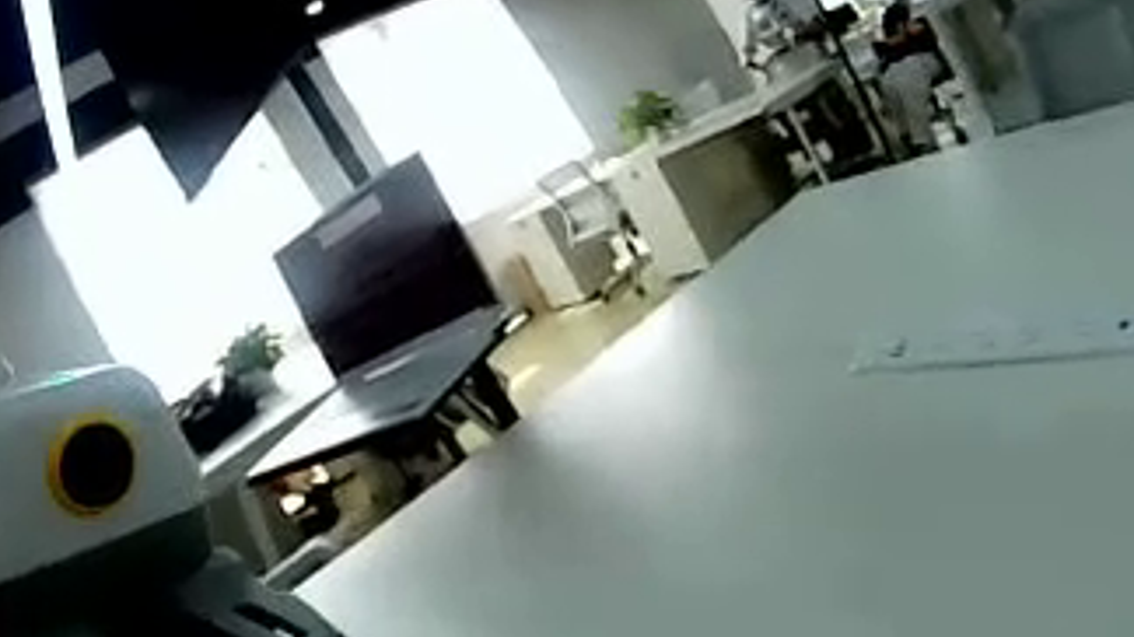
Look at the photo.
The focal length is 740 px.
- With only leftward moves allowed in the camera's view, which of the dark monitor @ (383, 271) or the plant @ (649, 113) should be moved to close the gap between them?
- the plant
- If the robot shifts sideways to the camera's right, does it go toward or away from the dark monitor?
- away from
